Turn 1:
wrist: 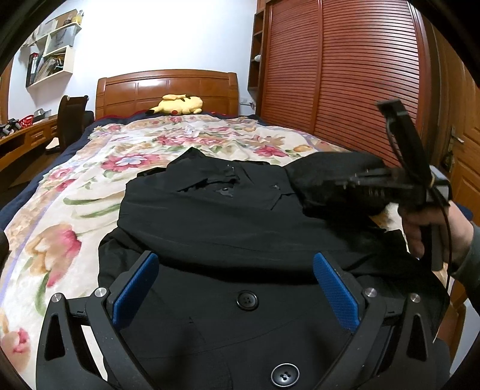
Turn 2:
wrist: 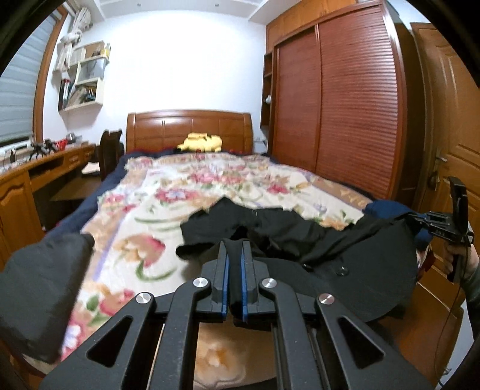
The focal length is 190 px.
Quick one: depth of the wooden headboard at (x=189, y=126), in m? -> 1.819 m
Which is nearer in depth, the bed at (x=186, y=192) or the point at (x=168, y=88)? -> the bed at (x=186, y=192)
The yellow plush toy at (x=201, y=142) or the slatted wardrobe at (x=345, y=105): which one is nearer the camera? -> the slatted wardrobe
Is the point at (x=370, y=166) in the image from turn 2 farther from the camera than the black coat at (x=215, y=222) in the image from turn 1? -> yes
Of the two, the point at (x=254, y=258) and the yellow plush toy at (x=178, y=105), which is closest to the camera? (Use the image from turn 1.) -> the point at (x=254, y=258)
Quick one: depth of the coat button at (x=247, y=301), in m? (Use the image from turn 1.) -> 0.168 m
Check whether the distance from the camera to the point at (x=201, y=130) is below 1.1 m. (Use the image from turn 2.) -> no
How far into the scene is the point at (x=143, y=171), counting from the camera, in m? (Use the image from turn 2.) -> 1.213 m
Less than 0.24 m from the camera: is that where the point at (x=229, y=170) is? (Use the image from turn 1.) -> no
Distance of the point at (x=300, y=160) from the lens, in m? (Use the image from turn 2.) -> 1.473 m
